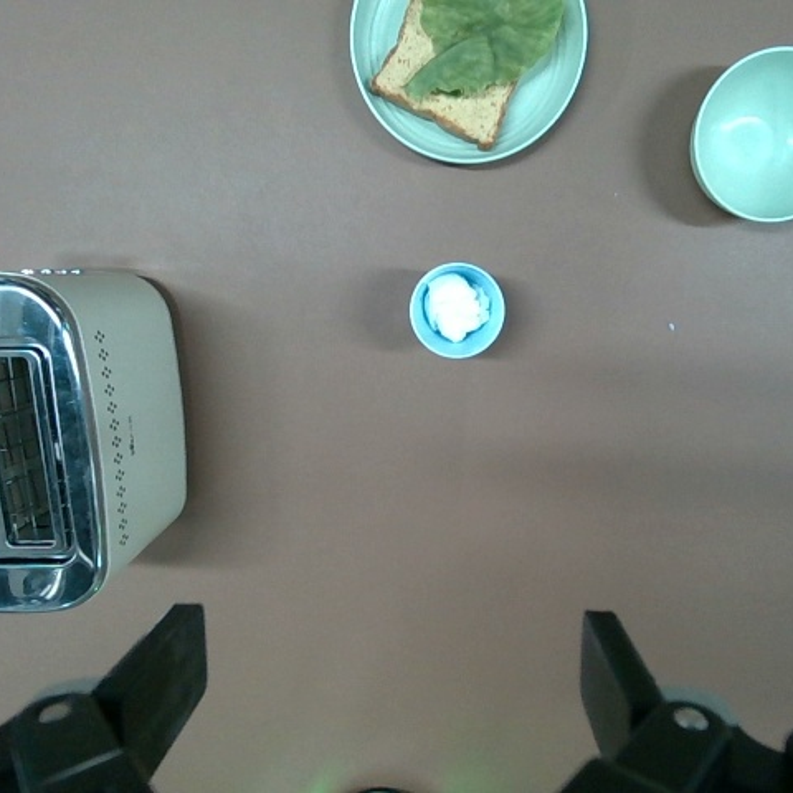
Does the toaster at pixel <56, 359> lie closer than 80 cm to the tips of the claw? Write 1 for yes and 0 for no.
1
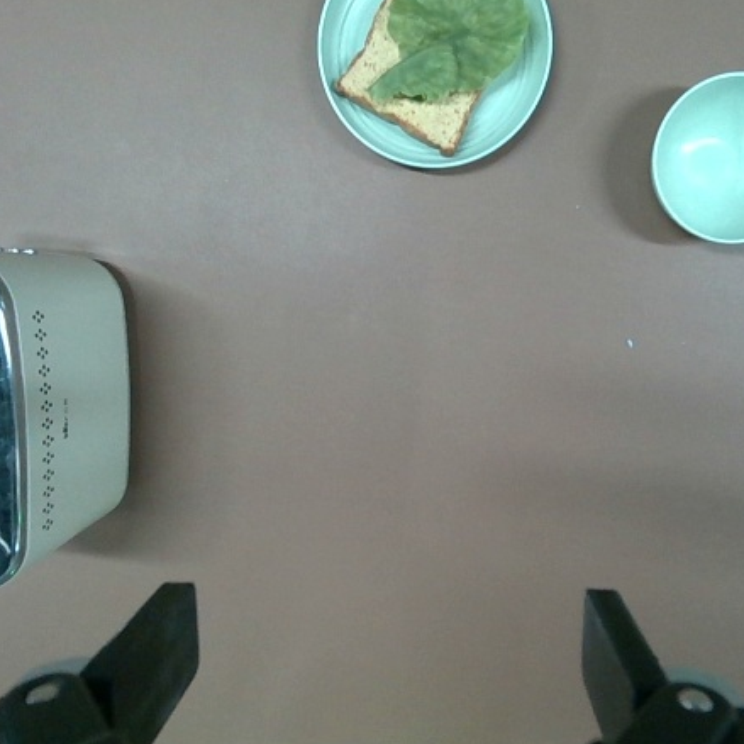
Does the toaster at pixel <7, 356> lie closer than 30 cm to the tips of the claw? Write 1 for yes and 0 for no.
0
